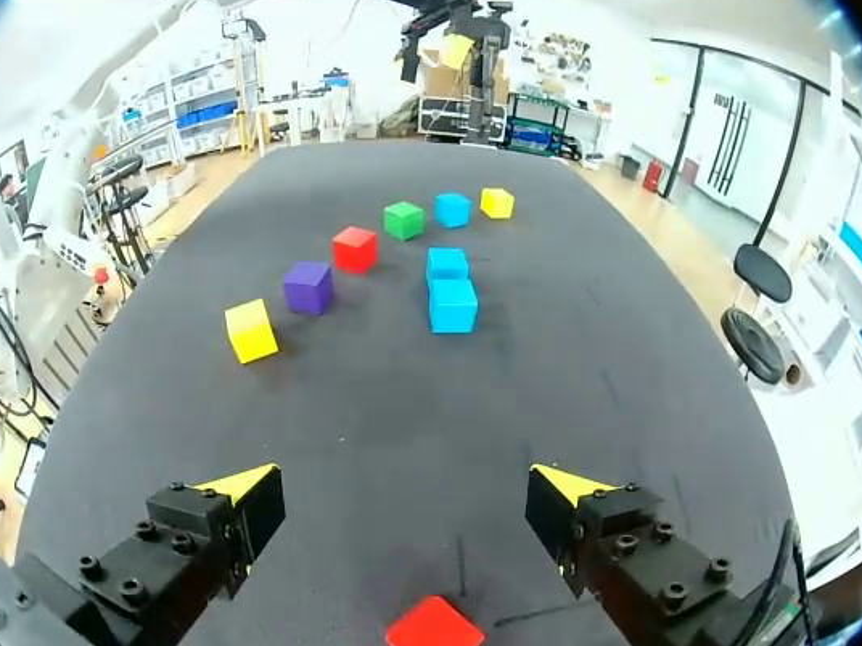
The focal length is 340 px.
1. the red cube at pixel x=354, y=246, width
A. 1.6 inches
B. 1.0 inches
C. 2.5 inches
A
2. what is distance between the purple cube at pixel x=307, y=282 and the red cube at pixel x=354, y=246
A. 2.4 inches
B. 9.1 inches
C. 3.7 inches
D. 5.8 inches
A
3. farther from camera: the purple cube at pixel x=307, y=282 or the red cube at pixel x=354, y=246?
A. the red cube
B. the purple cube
A
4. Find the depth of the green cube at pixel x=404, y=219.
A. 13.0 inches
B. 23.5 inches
A
